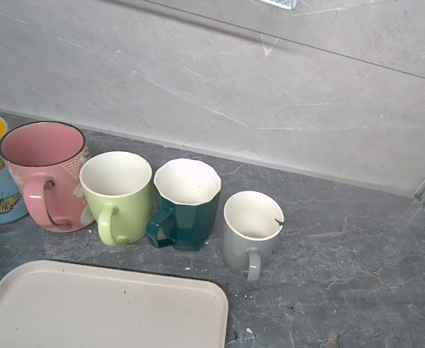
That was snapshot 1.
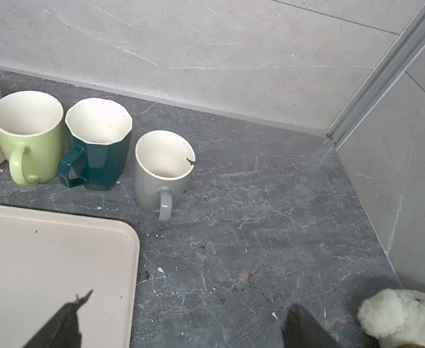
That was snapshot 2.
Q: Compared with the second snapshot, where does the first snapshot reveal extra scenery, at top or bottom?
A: top
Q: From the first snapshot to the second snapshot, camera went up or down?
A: down
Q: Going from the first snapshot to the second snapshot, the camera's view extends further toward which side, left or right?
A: right
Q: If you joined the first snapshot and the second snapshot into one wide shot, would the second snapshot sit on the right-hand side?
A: yes
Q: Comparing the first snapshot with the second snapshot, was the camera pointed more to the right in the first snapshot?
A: no
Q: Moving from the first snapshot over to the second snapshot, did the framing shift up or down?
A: down
